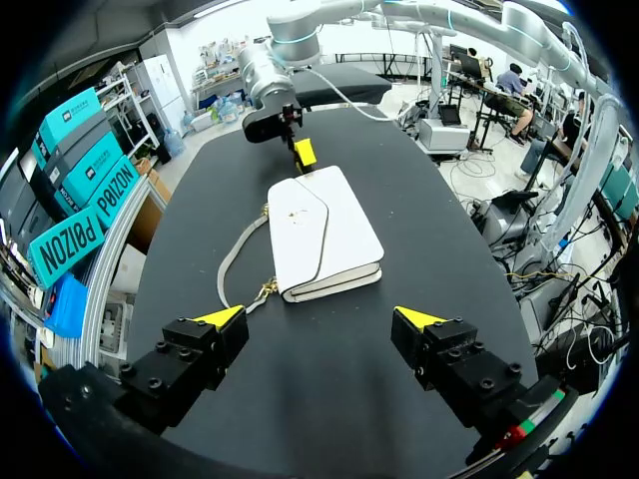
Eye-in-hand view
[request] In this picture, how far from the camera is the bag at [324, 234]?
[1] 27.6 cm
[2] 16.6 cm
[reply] [1] 27.6 cm
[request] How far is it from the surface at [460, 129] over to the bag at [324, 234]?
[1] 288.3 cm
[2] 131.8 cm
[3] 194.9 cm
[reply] [3] 194.9 cm
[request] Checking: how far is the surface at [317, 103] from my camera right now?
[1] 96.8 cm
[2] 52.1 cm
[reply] [1] 96.8 cm
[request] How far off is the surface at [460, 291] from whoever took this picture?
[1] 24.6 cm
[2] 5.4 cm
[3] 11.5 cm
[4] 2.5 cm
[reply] [1] 24.6 cm
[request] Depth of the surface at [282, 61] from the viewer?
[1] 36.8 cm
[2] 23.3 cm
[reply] [1] 36.8 cm
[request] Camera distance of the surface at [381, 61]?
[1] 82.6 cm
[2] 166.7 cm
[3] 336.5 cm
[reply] [3] 336.5 cm
